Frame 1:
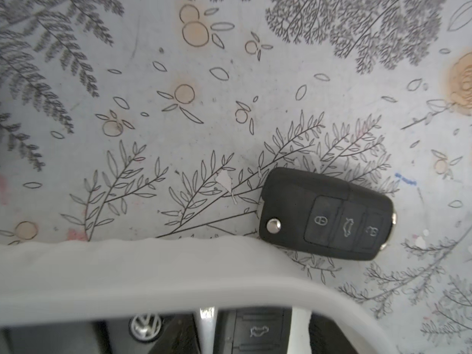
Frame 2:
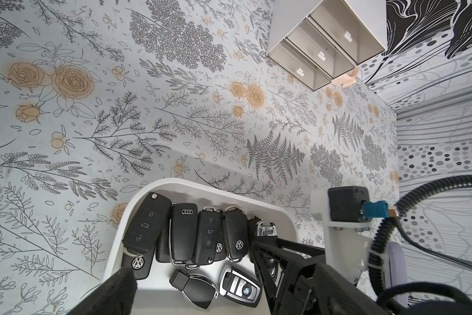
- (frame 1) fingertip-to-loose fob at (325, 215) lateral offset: 1.4 inches to the right.
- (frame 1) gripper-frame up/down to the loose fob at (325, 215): 0.9 inches up.
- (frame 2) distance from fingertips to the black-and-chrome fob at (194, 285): 7.3 inches.
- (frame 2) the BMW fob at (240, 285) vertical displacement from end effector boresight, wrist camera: 7.3 inches down.
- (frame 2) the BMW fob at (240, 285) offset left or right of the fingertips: 1.1 inches to the right.
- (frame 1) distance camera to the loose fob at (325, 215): 4.5 inches.
